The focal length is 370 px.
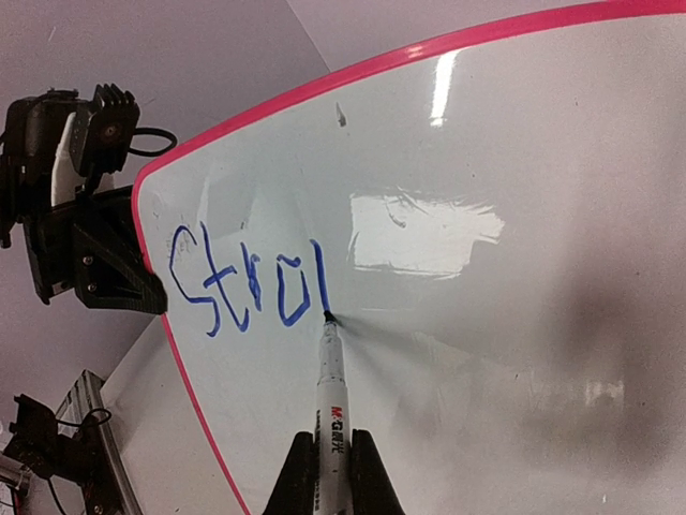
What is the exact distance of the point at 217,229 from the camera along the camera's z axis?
0.16 meters

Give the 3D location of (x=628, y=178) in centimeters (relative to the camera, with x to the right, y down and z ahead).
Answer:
(8.0, -2.2, 7.8)

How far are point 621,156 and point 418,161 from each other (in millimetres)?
61

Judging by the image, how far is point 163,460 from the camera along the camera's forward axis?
1.229 feet

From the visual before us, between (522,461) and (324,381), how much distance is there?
0.274 ft

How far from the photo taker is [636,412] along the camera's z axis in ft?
0.28

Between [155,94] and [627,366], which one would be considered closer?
[627,366]

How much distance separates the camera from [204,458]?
0.35m

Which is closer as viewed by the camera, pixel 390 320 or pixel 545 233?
pixel 545 233

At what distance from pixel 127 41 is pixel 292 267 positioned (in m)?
0.56

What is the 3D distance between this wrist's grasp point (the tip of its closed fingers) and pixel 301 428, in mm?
79

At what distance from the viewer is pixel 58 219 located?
0.18m

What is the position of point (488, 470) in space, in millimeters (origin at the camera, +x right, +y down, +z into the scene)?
(60, 84, 121)

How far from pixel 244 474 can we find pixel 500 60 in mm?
251

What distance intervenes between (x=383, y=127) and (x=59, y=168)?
0.20 metres

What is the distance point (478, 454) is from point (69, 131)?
269 mm

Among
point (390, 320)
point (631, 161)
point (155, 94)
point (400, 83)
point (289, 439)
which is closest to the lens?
point (631, 161)

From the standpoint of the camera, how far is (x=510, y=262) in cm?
10.1

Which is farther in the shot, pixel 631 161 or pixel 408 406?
pixel 408 406

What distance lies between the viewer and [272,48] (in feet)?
2.04

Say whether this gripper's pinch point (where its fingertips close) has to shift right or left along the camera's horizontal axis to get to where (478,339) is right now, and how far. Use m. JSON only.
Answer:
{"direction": "right", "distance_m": 0.044}

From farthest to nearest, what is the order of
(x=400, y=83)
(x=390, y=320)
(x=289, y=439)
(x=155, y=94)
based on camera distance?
(x=155, y=94) → (x=289, y=439) → (x=390, y=320) → (x=400, y=83)

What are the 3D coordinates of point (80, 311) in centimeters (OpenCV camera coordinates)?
(-42.9, 9.0, 51.8)

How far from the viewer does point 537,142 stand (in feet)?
0.29

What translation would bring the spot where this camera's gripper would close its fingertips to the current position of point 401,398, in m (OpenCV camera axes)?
(0.023, 0.002, 0.038)

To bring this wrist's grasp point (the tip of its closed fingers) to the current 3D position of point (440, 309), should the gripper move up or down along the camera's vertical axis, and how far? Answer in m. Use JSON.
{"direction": "up", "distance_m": 0.034}

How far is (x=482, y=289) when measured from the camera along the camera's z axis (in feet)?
0.35
